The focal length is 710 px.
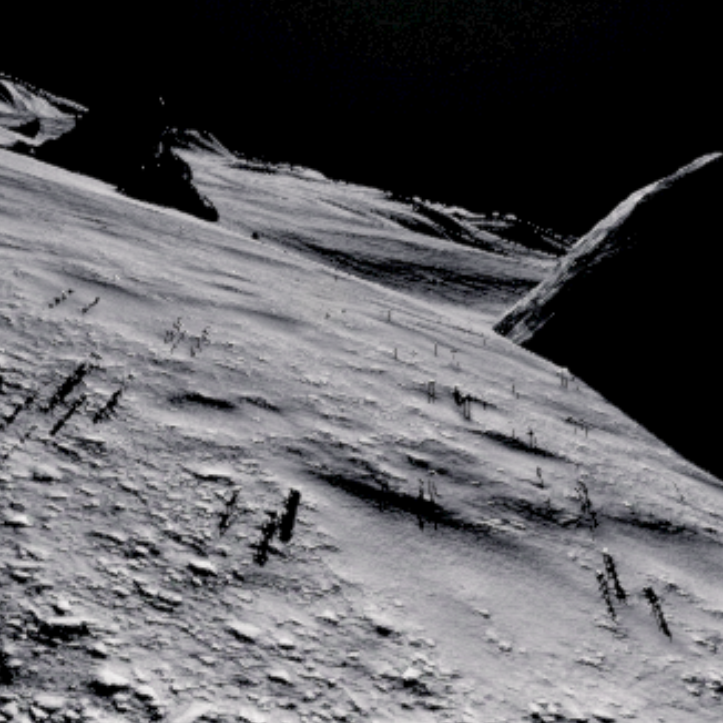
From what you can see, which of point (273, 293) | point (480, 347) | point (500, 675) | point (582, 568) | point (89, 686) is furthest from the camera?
point (480, 347)

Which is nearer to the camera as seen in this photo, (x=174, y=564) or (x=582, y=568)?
(x=174, y=564)

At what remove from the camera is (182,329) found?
5.62m

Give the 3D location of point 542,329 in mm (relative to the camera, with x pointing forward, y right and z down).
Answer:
(12001, 2875, -445)

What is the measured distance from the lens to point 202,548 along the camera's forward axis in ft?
7.90

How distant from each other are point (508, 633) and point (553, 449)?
118 inches

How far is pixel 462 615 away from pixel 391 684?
0.61m

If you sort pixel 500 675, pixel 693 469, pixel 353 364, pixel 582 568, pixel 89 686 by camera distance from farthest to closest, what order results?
pixel 693 469 → pixel 353 364 → pixel 582 568 → pixel 500 675 → pixel 89 686

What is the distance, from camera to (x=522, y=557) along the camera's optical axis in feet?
10.7

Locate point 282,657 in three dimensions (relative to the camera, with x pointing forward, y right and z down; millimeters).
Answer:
(1933, -226, 851)

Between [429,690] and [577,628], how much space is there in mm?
945

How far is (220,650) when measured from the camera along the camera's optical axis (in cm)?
187

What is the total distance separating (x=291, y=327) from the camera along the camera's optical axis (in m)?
6.90

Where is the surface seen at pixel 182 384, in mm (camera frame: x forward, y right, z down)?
(4297, -1108, 156)

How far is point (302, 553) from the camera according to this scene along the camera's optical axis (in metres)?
2.61

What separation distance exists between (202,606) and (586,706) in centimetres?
124

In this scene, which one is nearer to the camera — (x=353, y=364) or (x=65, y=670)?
(x=65, y=670)

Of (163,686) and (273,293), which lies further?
(273,293)

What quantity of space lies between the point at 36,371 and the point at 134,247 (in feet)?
18.9

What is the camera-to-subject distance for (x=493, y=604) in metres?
2.69

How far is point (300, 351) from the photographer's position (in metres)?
6.03

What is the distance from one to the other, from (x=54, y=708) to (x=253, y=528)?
1257 millimetres

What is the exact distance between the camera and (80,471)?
272 centimetres
